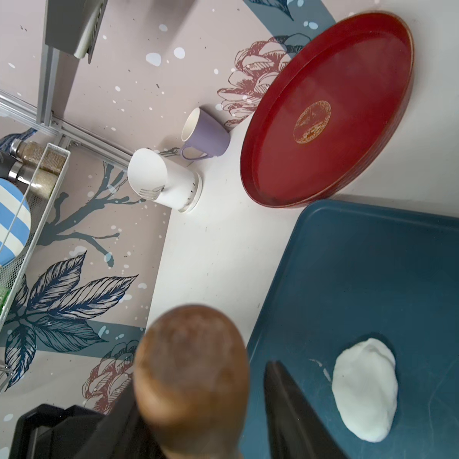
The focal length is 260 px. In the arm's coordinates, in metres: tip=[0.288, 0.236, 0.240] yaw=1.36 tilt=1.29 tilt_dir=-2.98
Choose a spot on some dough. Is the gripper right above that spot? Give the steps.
Dough: pixel (364, 376)
Spot straight below the gripper: (436, 407)
Offset right in the picture ≈ -0.043 m
Offset up in the picture ≈ 0.024 m
Picture right, in the arm's axes = (cos(yaw), sin(yaw)) = (cos(1.36), sin(1.36)) = (0.209, 0.978)
Picture up, in the arm's axes = (-sin(yaw), cos(yaw)) = (-0.978, 0.209)
Move = offset right · picture right + offset up · picture up = -0.043 · (0.209, 0.978) + 0.024 · (-0.978, 0.209) = (-0.032, -0.037) m
Target = tip + move = (0.288, 0.236) + (-0.032, -0.037) = (0.256, 0.199) m
Length of the move = √((-0.032)² + (-0.037)²) = 0.049 m
Lined up (within 0.02 m)? 0.049 ≥ 0.02, so no
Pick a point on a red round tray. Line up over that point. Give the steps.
Red round tray: pixel (331, 109)
Spot straight below the gripper: (436, 407)
Offset right in the picture ≈ 0.022 m (measured parallel to the ground, though from here the point appears left of the landing spot)
Offset up in the picture ≈ 0.364 m
Picture right, in the arm's axes = (cos(yaw), sin(yaw)) = (cos(1.36), sin(1.36)) = (0.209, 0.978)
Picture up, in the arm's axes = (-sin(yaw), cos(yaw)) = (-0.978, 0.209)
Move = offset right · picture right + offset up · picture up = 0.022 · (0.209, 0.978) + 0.364 · (-0.978, 0.209) = (-0.351, 0.098) m
Target = tip + move = (0.288, 0.236) + (-0.351, 0.098) = (-0.063, 0.334) m
Length of the move = √((-0.351)² + 0.098²) = 0.364 m
Lined up to begin with (within 0.02 m)? 0.364 ≥ 0.02, so no
